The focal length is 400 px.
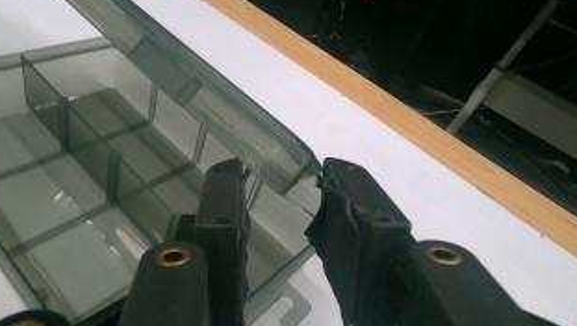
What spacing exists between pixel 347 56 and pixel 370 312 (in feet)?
6.774

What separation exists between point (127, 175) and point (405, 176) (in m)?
0.221

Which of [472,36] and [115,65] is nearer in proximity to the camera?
[115,65]

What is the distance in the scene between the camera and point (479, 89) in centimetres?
153.8

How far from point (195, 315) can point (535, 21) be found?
5.207 feet

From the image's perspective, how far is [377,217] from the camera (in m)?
0.077

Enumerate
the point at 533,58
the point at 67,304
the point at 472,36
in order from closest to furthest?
the point at 67,304 → the point at 533,58 → the point at 472,36

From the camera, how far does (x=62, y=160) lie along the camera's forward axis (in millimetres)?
226

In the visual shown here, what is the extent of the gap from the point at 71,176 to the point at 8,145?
0.044 metres

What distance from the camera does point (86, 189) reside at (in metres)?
0.217

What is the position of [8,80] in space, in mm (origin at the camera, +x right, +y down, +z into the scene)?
(-166, -49, 223)

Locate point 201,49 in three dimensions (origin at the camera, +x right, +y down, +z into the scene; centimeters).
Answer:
(-8.2, -10.7, 37.3)

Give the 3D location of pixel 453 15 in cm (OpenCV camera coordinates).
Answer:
(70.5, -63.6, 181.7)

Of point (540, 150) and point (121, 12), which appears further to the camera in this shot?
point (540, 150)

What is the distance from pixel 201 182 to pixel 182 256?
7.36 inches

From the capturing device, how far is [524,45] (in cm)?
141.6

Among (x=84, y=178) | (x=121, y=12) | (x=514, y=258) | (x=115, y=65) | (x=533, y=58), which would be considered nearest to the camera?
(x=121, y=12)

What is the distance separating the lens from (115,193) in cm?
20.9

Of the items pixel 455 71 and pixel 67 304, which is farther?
pixel 455 71

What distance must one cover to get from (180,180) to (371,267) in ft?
0.624

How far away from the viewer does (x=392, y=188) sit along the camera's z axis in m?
0.315

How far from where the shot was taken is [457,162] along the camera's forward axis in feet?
1.357

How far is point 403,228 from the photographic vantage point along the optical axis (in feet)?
0.248
